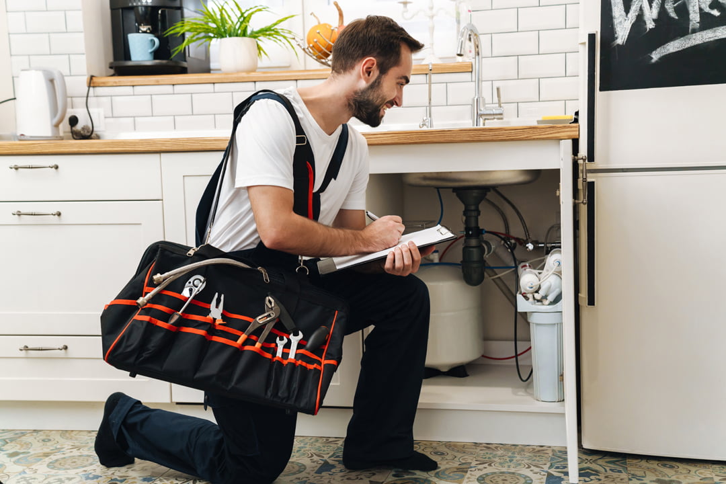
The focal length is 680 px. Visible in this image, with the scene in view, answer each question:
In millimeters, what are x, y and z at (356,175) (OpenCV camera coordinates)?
(-16, -163, 1681)

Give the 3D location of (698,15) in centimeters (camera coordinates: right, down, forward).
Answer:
(79, -53, 160)

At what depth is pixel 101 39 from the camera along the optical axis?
2611 millimetres

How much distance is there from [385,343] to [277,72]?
1207mm

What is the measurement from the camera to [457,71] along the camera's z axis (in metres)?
2.34

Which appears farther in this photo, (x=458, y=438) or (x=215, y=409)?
(x=458, y=438)

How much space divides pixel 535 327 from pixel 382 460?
541 millimetres

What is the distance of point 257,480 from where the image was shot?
1561mm

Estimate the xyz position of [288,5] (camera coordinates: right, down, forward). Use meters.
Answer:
(-0.29, -0.91, 2.62)

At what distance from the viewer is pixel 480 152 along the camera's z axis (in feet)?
5.62

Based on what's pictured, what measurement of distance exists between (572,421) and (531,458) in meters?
0.29

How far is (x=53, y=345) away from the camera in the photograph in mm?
1971

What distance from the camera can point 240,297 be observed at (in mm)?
1402

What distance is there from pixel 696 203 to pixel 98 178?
1572 millimetres

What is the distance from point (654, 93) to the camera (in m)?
1.64

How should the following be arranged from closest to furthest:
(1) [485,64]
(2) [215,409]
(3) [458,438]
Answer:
(2) [215,409] < (3) [458,438] < (1) [485,64]

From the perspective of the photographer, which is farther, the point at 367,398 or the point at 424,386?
the point at 424,386

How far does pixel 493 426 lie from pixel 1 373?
1.42m

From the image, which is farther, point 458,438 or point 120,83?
point 120,83

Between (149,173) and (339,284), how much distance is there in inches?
25.6

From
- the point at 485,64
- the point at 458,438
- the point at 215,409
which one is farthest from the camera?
the point at 485,64

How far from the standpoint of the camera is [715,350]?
1.67m

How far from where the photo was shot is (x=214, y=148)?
1840mm
